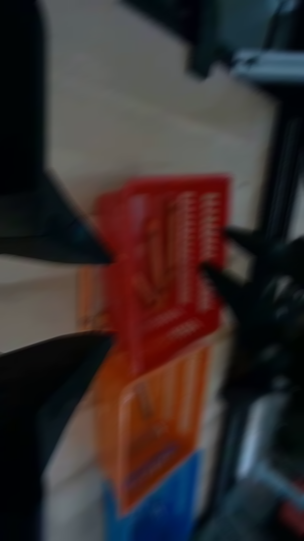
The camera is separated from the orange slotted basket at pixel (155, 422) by 13.4 inches.
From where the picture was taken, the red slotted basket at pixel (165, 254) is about 11.1 inches away.
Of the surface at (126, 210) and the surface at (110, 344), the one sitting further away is the surface at (126, 210).
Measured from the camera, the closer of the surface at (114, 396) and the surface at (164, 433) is the surface at (114, 396).
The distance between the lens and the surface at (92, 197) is 8.4 inches.
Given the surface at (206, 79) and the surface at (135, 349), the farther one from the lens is the surface at (206, 79).
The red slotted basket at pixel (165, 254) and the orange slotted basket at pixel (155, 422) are 8.4 inches apart.
